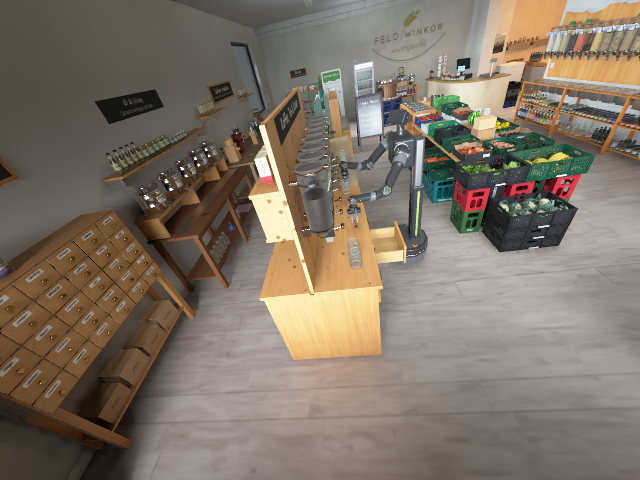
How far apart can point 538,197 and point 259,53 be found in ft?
28.959

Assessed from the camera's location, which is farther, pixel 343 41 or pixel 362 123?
pixel 343 41

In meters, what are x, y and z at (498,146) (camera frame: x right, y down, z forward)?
(2.313, -1.211, 3.135)

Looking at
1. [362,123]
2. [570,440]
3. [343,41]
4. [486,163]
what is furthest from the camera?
[343,41]

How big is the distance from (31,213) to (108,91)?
1472mm

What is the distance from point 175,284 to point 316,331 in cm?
205.1

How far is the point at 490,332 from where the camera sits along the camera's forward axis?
6.743 feet

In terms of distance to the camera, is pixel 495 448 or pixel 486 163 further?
pixel 486 163

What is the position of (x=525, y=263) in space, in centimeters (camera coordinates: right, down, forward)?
(216.3, 24.7, 254.7)

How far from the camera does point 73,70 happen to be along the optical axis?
6.905 feet

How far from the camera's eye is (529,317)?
209.5cm

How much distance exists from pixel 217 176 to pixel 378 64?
7474 millimetres

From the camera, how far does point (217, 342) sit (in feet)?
8.105

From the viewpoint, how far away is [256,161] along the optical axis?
1.203 meters

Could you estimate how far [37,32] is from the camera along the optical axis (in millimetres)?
1878

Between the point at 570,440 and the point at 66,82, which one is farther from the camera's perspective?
the point at 66,82

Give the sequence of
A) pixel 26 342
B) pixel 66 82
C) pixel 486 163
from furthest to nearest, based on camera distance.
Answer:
pixel 486 163, pixel 66 82, pixel 26 342

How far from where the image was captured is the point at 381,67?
8199 millimetres

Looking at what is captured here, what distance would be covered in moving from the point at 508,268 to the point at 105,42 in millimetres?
4736

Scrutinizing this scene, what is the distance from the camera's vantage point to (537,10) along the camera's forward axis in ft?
24.459

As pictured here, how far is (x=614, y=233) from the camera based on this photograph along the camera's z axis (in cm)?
264.5

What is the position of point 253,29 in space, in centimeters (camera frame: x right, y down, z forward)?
(-207.8, -657.9, 756.2)

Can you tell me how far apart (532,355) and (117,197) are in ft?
12.692
